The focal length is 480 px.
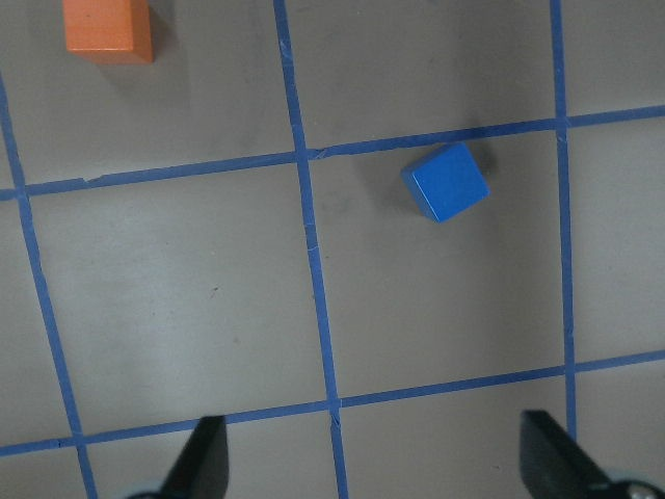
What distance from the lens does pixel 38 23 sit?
395 mm

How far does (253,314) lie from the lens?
17.67 inches

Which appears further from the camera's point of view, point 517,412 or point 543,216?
point 517,412

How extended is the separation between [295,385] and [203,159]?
0.743 feet

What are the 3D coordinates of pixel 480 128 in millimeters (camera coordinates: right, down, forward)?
(130, -108, 432)

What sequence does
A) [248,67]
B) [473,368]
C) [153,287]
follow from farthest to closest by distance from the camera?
[473,368] → [153,287] → [248,67]

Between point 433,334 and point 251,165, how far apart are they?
231 millimetres

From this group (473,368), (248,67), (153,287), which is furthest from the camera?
(473,368)

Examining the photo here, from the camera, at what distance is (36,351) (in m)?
0.44

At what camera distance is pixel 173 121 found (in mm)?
415

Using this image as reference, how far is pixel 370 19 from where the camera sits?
16.16 inches

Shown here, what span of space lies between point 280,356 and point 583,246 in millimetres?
305

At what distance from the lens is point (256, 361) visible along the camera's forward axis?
0.46 metres

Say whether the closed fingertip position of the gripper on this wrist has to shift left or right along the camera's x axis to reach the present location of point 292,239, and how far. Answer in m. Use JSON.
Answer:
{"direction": "left", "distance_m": 0.050}

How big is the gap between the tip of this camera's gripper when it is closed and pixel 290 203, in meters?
0.29

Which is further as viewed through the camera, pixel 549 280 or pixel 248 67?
pixel 549 280

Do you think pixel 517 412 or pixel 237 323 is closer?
pixel 237 323

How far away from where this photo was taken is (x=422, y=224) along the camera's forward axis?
444 millimetres

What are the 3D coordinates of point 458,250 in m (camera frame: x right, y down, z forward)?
(0.116, 0.000, 0.450)

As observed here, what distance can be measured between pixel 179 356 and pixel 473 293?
0.927ft

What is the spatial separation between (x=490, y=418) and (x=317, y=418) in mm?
173

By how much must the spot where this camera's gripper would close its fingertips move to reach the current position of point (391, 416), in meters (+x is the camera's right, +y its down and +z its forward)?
(0.044, 0.106, 0.315)

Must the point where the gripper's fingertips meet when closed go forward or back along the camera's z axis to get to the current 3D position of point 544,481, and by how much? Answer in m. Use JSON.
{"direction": "back", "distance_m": 0.032}

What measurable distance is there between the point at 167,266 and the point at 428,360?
260 millimetres

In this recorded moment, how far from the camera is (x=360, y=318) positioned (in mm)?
456

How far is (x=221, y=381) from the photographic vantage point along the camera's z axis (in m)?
0.46

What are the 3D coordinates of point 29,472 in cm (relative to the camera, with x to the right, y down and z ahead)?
(-29.4, 21.5, 46.2)
